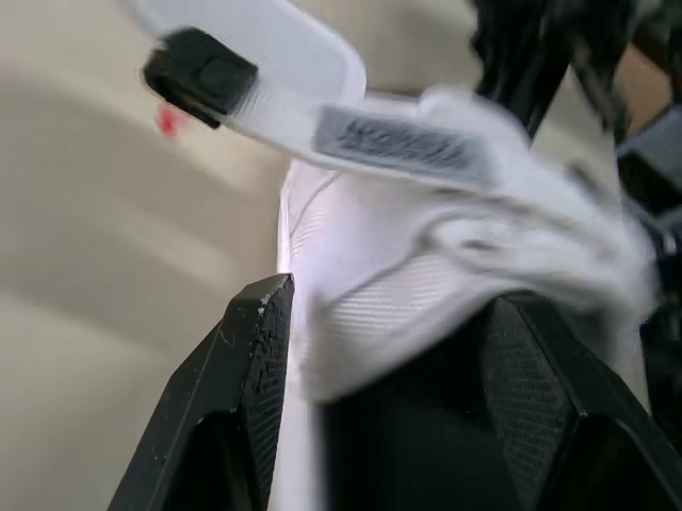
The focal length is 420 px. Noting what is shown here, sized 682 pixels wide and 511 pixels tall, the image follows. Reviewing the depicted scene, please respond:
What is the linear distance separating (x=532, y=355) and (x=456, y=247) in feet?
0.092

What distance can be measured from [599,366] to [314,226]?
73 millimetres

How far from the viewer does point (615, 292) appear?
0.098 m

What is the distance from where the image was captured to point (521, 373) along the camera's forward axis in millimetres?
74

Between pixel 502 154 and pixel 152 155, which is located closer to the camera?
pixel 502 154

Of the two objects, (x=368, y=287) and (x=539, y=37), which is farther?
(x=539, y=37)

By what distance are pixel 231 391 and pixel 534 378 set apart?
1.91 inches

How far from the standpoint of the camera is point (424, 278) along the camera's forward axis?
0.092m

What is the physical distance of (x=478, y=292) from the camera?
0.089 metres

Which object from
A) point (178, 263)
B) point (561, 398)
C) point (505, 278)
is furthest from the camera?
point (178, 263)

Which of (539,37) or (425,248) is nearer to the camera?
(425,248)

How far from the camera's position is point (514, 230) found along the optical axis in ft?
0.302

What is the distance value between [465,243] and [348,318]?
31 mm

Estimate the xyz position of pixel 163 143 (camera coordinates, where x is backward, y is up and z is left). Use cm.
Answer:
(-15.3, 4.2, 6.6)

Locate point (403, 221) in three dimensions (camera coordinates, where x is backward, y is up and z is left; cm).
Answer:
(-9.1, 0.8, -1.3)

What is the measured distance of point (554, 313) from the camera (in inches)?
3.02

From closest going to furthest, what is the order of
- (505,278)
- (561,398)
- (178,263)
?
1. (561,398)
2. (505,278)
3. (178,263)

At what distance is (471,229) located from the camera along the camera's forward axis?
9.0cm

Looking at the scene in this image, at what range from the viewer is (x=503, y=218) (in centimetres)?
9.2

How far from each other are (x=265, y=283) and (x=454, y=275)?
0.134 ft

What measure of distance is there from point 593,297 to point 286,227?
0.092m

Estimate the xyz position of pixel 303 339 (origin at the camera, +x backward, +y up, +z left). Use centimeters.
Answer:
(-10.8, -2.1, 1.0)

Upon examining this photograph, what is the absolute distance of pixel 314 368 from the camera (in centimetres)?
10.4
